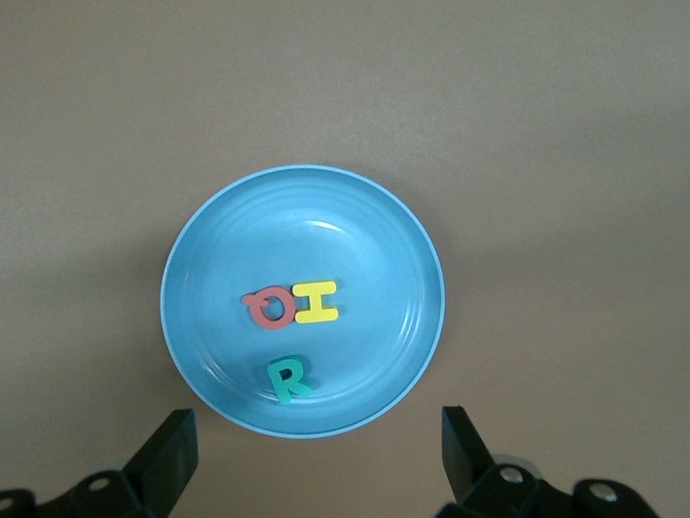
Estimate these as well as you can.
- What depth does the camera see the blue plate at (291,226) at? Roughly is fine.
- Around 30 cm
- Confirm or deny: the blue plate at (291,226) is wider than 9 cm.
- Yep
